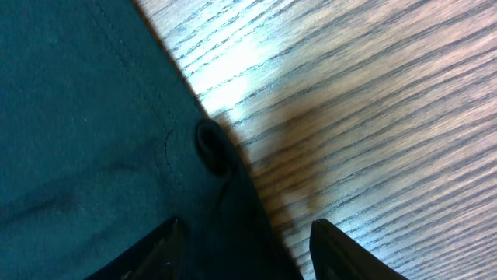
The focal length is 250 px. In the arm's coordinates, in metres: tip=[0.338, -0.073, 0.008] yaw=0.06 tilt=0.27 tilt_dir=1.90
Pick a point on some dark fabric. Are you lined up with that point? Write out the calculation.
Dark fabric: pixel (106, 172)
Going straight down, the gripper lands at: (248, 213)
Gap right in the image ~ -0.065 m
Gap up in the image ~ 0.016 m
Image right, in the arm's axes = (cos(yaw), sin(yaw)) = (cos(0.06), sin(0.06)) = (0.998, 0.060)
Image up, in the arm's axes = (-sin(yaw), cos(yaw)) = (-0.060, 0.998)
Move = gap right * image right + gap up * image up = -0.065 * (0.998, 0.060) + 0.016 * (-0.060, 0.998) = (-0.066, 0.012) m
Goal = tip + move = (0.338, -0.073) + (-0.066, 0.012) = (0.272, -0.061) m
Distance to move = sqrt((-0.066)**2 + 0.012**2) = 0.067 m
Lined up (within 0.02 m)? 0.067 >= 0.02, so no
